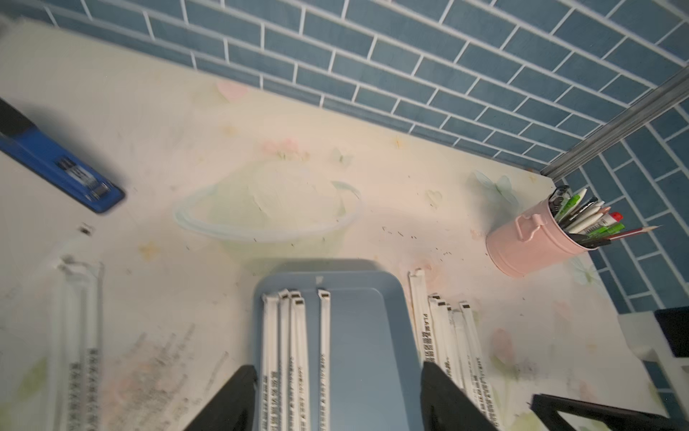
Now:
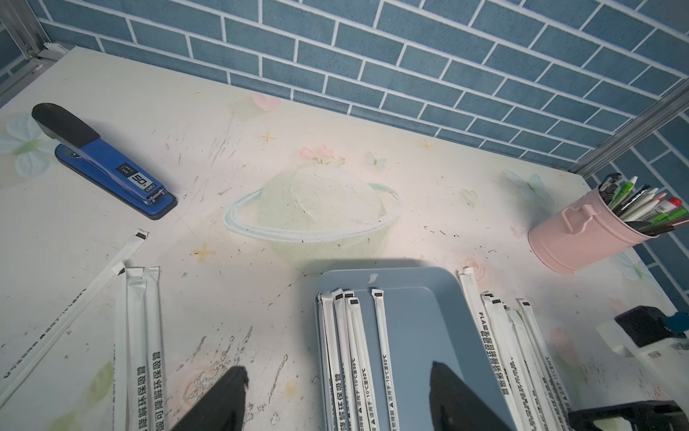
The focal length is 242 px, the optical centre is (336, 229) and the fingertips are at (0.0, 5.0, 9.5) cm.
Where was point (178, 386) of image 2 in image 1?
[113, 381]
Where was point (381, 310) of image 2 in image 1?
[326, 311]
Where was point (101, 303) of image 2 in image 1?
[37, 300]
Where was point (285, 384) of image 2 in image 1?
[222, 380]
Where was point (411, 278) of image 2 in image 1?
[358, 280]
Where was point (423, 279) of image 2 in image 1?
[371, 282]
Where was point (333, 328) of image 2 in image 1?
[275, 327]
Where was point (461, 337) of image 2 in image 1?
[399, 339]
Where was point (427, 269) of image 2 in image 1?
[373, 273]
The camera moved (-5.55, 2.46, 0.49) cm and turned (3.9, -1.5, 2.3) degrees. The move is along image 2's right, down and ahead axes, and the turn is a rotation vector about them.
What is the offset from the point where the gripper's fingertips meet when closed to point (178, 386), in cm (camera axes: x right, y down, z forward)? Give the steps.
Match in image 1: (113, 381)
Lens distortion: small
Without the rotation = (113, 381) rotated by (-3.9, 1.5, -2.3) degrees = (121, 410)
Shift in x = 121 - 178 = -57 px
Pixels from centre = 121 - 336 = -215 px
Depth = (focal length · move right - pixels from centre · move ahead) / shift = (242 · (-5.55) - (-215) · 0.49) / (-57) = (-1343.1 - (-105.35)) / (-57) = -1237.75 / (-57) = 21.7 cm
Right of the camera ≈ -14.2 cm
Down from the camera ≈ 13.1 cm
From the fingertips = (right, down, depth) - fingertips = (-14.2, 13.1, 21.7) - (0.0, 5.0, 9.5) = (-14.2, 8.1, 12.2) cm
Would closing now pinch that exact spot? no
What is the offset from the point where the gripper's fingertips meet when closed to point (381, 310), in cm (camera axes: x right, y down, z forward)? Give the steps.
Match in image 1: (326, 311)
Lens distortion: small
Without the rotation = (326, 311) rotated by (-3.9, 1.5, -2.3) degrees = (336, 330)
Shift in x = 336 - 381 = -45 px
Pixels from centre = 336 - 336 = 0 px
Depth = (focal length · move right - pixels from centre · move ahead) / shift = (242 · (-5.55) - 0 · 0.49) / (-45) = (-1343.1 - 0) / (-45) = -1343.1 / (-45) = 29.8 cm
Right of the camera ≈ 5.5 cm
Down from the camera ≈ 9.3 cm
From the fingertips = (right, down, depth) - fingertips = (5.5, 9.3, 29.8) - (0.0, 5.0, 9.5) = (5.5, 4.3, 20.3) cm
Would closing now pinch that exact spot? no
